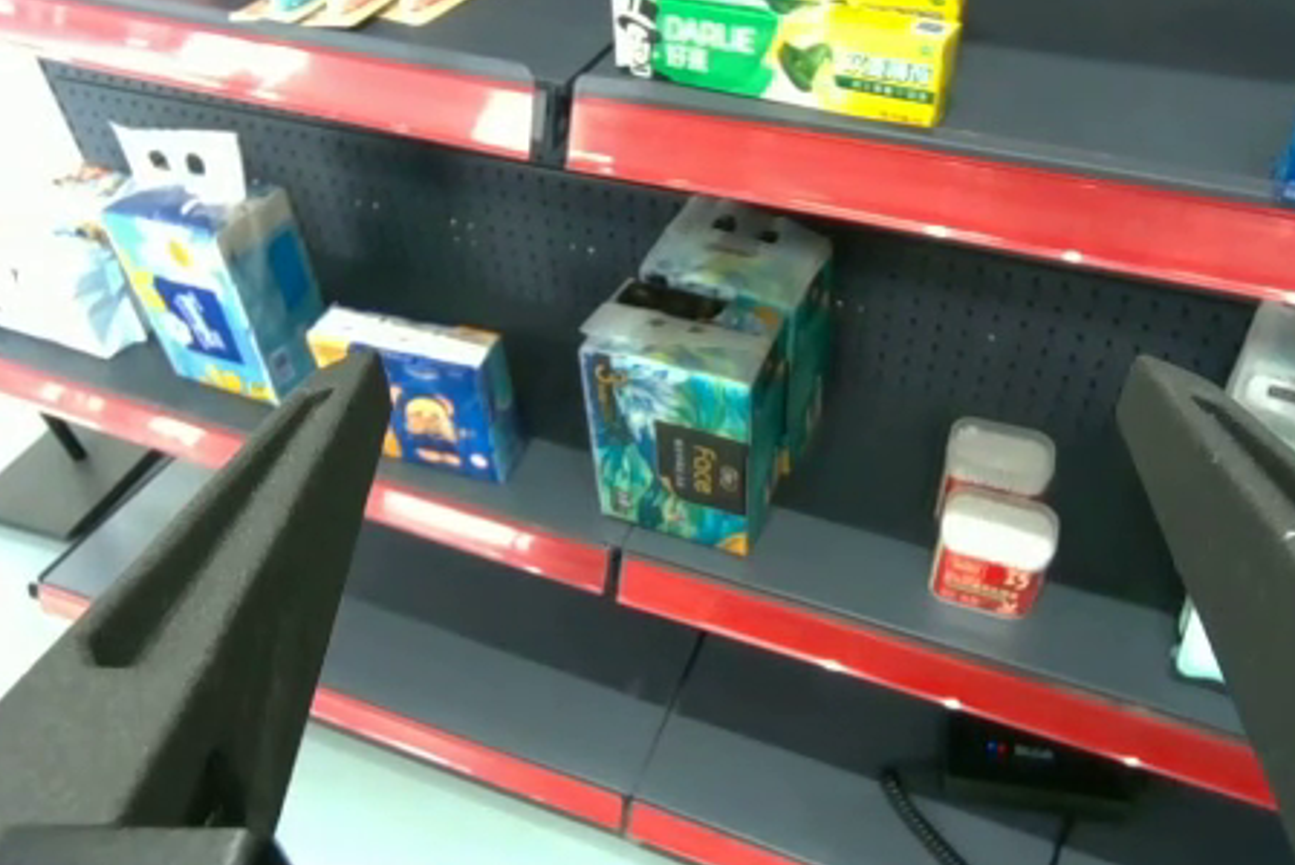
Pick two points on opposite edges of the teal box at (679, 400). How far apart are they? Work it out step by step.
Actual span ≈ 19.4 cm
Edges: (658, 532), (697, 295)
Span in pixels = sqrt((697 - 658)^2 + (532 - 295)^2) = 240 px
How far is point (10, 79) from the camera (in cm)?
147.1
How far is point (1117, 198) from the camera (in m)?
0.438
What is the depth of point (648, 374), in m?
0.658
